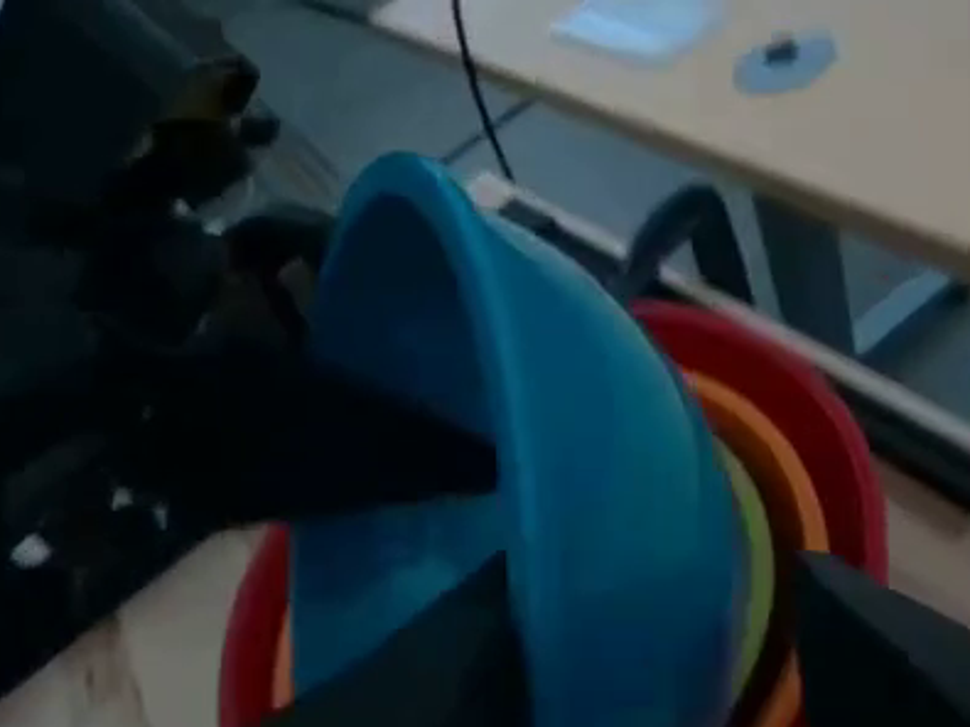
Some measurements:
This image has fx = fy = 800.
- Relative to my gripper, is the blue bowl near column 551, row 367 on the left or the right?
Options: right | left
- left
